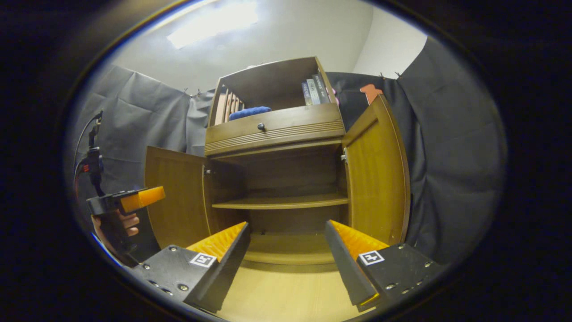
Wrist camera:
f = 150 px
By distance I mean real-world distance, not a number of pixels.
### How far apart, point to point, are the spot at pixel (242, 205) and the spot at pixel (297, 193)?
Roughly 37.8cm

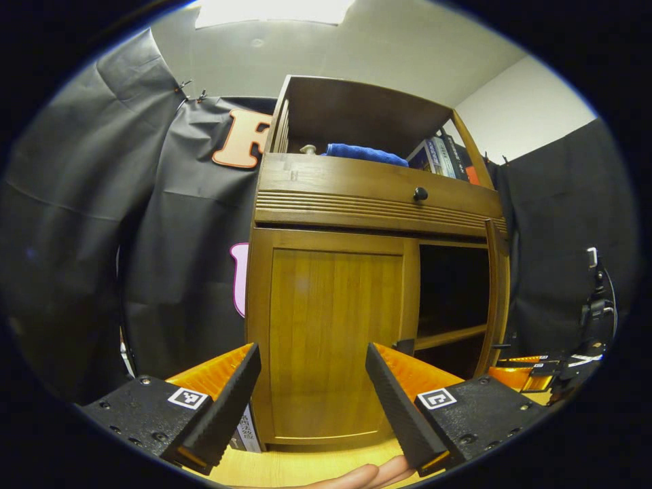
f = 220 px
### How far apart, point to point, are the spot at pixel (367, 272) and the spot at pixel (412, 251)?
Roughly 9.0cm

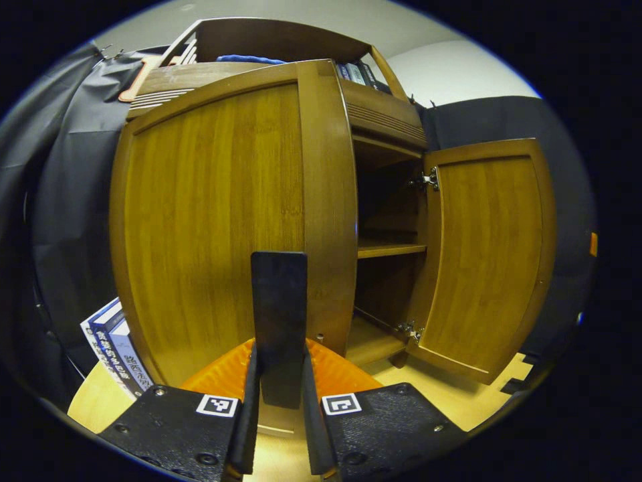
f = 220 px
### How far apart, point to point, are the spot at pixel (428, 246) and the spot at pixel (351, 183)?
Roughly 35.1cm

